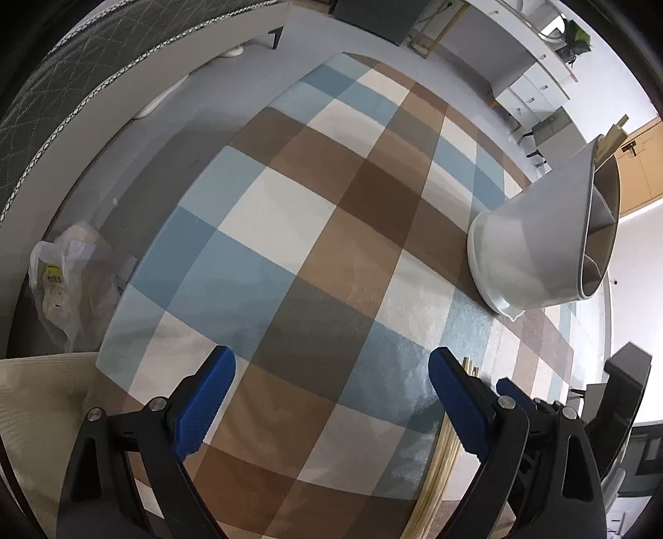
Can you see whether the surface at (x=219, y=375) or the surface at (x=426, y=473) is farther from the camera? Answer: the surface at (x=426, y=473)
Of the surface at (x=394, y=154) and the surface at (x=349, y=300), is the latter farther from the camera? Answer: no
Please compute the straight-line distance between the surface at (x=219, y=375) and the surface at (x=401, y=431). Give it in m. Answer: about 0.143 meters
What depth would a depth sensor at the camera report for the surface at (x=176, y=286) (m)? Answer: about 0.140 meters
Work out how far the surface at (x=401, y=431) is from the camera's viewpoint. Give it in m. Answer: about 0.165 meters
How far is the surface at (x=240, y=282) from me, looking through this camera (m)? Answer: about 0.154 meters
